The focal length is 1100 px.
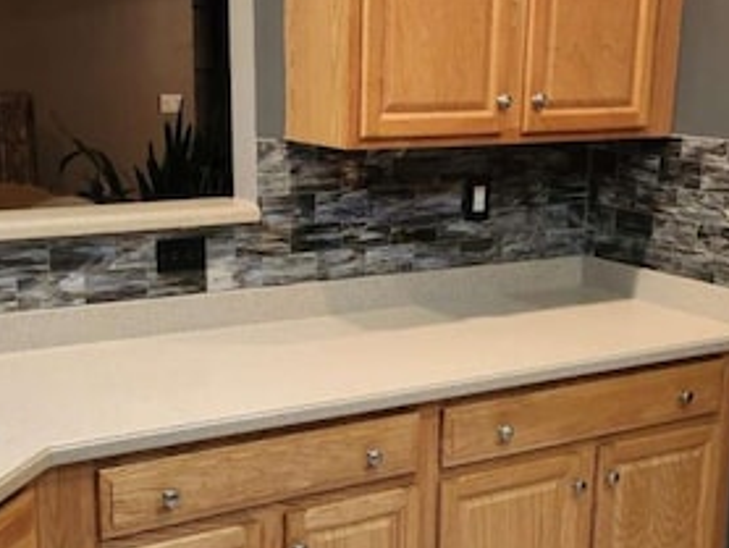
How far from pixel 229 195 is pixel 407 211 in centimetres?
48

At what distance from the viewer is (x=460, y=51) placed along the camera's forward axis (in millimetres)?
2456

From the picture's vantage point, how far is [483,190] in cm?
297

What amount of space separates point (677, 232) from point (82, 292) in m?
1.54

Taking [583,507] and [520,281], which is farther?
[520,281]

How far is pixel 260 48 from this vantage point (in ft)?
8.36

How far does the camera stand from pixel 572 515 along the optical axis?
2.53 metres

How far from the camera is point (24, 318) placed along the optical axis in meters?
2.38

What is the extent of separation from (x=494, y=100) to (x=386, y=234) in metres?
0.49

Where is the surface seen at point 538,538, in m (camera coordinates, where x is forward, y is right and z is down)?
(2.50, 0.40, 0.61)

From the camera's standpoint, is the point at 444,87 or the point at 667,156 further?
the point at 667,156

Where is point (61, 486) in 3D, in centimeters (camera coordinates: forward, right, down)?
(188, -53, 37)

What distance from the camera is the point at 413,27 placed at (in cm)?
239

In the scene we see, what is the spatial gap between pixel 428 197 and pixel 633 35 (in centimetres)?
64

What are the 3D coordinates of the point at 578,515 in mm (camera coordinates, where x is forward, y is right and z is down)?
(2545, 494, 561)

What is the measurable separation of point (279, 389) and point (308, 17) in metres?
0.85

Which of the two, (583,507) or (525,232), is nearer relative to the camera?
(583,507)

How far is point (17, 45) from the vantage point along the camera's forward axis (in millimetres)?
5591

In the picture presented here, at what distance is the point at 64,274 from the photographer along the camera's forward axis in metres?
2.42

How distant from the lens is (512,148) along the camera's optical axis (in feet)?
9.90

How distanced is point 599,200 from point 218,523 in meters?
1.61
